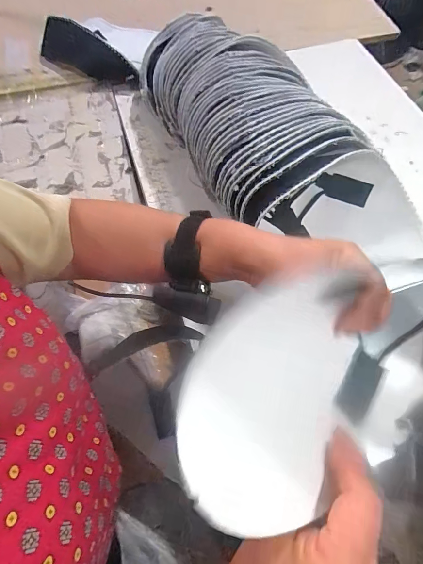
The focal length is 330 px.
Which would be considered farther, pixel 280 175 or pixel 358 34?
pixel 358 34

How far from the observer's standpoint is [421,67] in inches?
66.85

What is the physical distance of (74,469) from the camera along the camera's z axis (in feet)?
0.824

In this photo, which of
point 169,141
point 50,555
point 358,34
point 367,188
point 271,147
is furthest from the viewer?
point 358,34

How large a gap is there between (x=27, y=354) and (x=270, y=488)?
0.626 ft

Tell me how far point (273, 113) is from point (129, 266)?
0.840 feet

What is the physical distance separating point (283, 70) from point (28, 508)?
0.560 m

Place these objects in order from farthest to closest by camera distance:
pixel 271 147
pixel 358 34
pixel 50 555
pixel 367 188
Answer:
pixel 358 34 > pixel 367 188 > pixel 271 147 > pixel 50 555

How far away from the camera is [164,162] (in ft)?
1.780

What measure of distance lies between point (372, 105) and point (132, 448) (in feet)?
2.265

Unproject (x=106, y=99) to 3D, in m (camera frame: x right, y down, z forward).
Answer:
(-0.192, -0.335, 0.602)

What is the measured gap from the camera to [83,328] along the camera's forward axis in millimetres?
462

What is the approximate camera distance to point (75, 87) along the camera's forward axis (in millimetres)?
606

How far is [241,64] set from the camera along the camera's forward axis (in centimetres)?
44.6

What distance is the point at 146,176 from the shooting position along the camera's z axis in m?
0.537

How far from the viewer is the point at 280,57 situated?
0.497 meters

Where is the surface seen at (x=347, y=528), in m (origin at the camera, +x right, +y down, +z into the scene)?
(0.074, 0.135, 0.179)

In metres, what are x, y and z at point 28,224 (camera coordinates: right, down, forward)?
(-0.163, -0.051, 0.291)

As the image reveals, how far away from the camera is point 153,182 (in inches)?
20.95

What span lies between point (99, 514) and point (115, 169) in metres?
0.489

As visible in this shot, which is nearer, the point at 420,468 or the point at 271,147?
the point at 420,468

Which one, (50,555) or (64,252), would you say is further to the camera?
(64,252)
